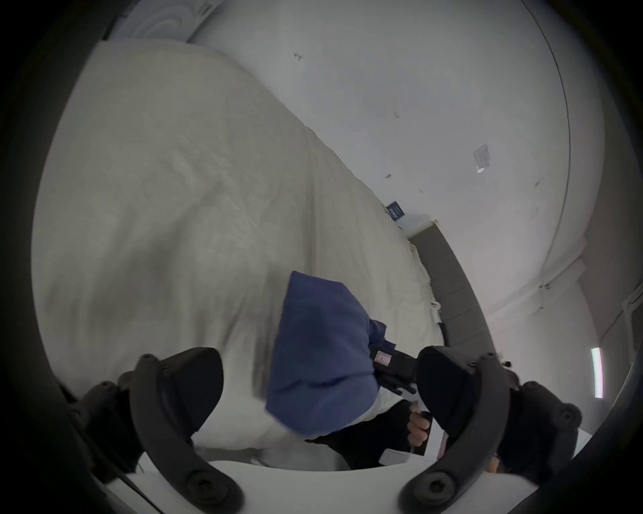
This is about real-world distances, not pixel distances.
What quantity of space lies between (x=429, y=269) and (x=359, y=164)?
2.936 feet

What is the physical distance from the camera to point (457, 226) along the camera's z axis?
5.111 ft

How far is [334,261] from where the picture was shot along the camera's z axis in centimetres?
35.4

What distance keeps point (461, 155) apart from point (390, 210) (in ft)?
2.463

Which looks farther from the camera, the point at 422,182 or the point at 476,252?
the point at 476,252

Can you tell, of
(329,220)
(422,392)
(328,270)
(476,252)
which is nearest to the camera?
(422,392)

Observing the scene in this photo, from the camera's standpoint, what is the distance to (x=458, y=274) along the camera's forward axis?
3.558 ft

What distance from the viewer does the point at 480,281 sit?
1.917 metres

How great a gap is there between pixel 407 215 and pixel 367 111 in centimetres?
90.0

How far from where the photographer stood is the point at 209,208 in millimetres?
185

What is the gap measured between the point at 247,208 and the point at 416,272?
3.499 ft

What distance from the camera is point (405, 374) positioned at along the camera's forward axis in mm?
211

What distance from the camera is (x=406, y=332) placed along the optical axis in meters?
0.507

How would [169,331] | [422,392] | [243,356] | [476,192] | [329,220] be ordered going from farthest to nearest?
[476,192] → [329,220] → [243,356] → [169,331] → [422,392]

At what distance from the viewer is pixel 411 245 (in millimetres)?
1415

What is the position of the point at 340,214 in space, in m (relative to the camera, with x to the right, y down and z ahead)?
(0.050, -0.115, 0.496)

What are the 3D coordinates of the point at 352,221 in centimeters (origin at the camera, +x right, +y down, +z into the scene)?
(9.2, -10.9, 55.2)

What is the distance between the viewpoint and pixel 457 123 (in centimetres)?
87.0

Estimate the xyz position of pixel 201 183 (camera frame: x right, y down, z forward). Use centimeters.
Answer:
(-14.4, -8.9, 18.8)

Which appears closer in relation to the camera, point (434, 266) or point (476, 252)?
point (434, 266)

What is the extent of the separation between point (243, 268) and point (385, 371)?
22.6 centimetres

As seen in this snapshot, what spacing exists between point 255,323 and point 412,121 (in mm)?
1354

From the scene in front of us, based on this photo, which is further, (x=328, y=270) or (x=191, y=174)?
(x=328, y=270)
